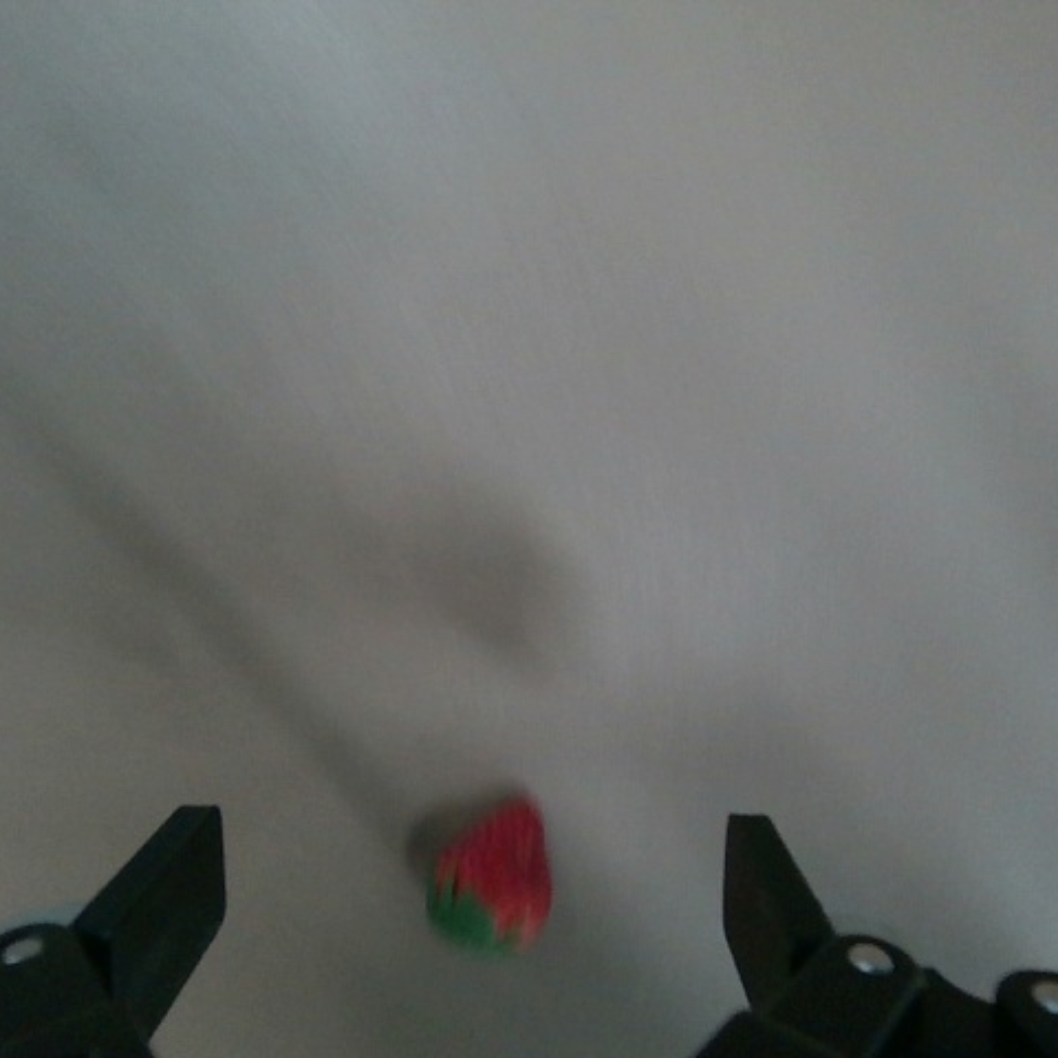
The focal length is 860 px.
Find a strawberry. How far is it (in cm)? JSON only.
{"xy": [490, 891], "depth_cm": 21.3}
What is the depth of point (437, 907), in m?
0.218
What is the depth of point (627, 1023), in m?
0.241
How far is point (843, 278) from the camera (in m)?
0.213
